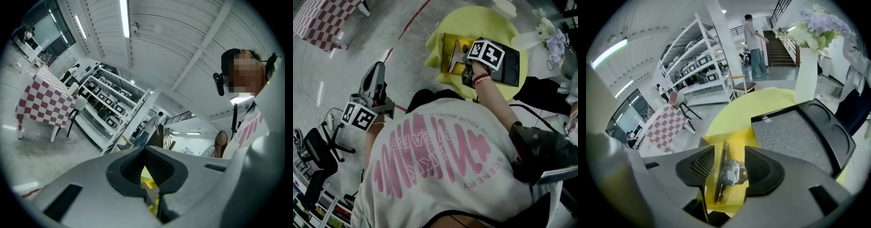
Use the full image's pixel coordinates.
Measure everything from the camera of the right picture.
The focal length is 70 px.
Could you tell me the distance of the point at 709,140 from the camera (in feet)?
0.772

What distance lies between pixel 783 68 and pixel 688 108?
11.956ft

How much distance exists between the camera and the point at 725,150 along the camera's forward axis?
0.686 ft

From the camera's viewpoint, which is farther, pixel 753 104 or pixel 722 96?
pixel 722 96

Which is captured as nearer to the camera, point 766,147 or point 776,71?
point 766,147

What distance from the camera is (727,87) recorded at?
1515mm

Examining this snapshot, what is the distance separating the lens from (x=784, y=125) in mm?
149

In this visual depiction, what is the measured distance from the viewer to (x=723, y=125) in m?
0.317

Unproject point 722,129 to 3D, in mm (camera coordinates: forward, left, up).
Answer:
(299, 34, -70)

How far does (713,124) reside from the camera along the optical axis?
33.8 cm

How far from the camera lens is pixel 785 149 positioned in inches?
4.24

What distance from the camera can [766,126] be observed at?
168 millimetres

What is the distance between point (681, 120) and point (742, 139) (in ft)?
4.152

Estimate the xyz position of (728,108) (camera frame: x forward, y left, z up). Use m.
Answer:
(0.393, 0.010, 0.032)

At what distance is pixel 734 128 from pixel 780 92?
361mm

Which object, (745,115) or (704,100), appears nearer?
(745,115)

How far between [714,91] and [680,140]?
193.1 centimetres
